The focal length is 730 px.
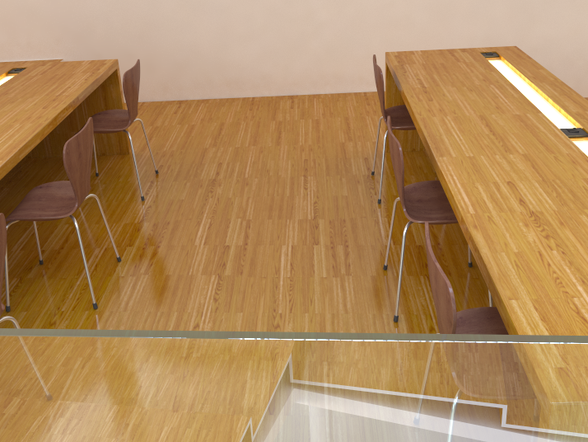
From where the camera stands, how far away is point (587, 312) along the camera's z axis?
1651 millimetres

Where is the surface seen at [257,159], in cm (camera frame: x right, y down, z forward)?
(-23, -38, 449)

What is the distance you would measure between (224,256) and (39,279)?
815 millimetres

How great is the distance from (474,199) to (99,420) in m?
1.33

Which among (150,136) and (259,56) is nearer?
(150,136)

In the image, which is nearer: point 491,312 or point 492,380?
point 492,380

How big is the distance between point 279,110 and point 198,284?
2.60 meters

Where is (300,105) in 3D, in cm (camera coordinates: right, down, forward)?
(5, -87, 553)

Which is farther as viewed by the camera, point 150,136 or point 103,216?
point 150,136

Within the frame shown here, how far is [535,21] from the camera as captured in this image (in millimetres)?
5568

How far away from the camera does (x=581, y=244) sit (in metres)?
1.95

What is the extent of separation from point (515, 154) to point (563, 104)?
0.70 meters

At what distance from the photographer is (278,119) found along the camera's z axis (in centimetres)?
525

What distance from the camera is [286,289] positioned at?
119 inches

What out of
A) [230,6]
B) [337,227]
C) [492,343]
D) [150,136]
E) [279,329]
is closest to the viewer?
[492,343]

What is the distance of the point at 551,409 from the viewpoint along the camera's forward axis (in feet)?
4.35

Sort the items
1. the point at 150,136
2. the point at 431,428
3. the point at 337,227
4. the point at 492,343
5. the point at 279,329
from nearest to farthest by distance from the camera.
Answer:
the point at 492,343, the point at 431,428, the point at 279,329, the point at 337,227, the point at 150,136

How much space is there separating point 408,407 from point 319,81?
4664 millimetres

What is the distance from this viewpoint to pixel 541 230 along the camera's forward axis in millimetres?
2041

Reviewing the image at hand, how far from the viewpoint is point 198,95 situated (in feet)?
19.2

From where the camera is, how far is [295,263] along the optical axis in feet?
10.6

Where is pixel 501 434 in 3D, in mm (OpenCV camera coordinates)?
(386, 396, 1361)

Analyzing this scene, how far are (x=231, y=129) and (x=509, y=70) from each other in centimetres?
200
